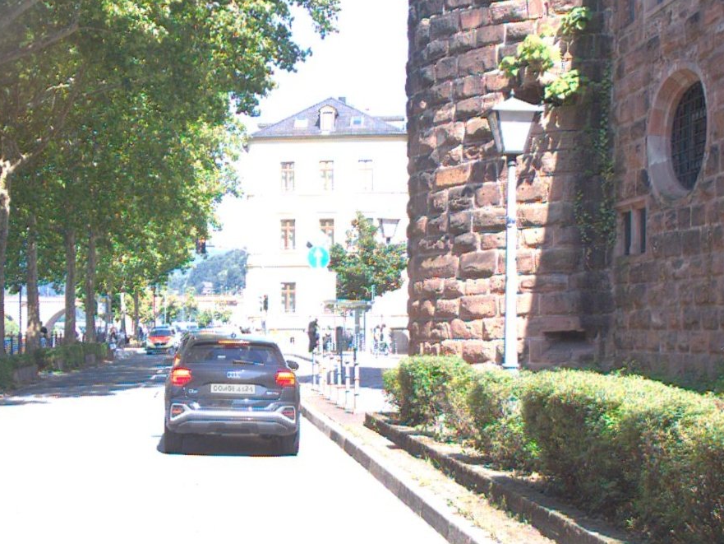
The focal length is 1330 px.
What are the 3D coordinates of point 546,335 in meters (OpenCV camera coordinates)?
(3.59, 1.19, 26.43)

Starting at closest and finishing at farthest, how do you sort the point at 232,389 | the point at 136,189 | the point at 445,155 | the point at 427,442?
the point at 427,442
the point at 232,389
the point at 445,155
the point at 136,189

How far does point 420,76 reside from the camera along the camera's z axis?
28.7m

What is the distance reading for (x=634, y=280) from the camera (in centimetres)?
2504

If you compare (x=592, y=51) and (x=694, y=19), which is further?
(x=592, y=51)

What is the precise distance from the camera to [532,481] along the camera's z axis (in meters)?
11.4

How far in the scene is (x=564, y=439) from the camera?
994 cm

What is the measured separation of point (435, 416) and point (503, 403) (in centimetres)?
524

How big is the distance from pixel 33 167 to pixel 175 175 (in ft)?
17.8

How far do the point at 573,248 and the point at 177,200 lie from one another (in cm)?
3233

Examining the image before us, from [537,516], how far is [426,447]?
5051mm

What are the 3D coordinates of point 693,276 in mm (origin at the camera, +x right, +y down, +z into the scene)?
(5376, 94, 22238)

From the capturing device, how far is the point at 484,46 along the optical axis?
27193 mm

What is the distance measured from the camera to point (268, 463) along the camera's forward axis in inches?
632

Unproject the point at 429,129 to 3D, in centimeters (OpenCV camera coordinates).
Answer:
(140, -287, 2852)

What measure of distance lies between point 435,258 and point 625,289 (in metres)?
4.34

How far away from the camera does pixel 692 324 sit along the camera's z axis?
22217 mm

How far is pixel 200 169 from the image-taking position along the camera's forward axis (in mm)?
56554

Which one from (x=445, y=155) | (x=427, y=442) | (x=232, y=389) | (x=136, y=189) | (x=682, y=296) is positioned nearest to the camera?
(x=427, y=442)

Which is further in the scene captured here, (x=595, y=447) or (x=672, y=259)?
(x=672, y=259)

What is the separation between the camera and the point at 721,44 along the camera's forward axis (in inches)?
828

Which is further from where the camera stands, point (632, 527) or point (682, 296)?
point (682, 296)

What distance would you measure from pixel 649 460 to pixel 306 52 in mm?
24166
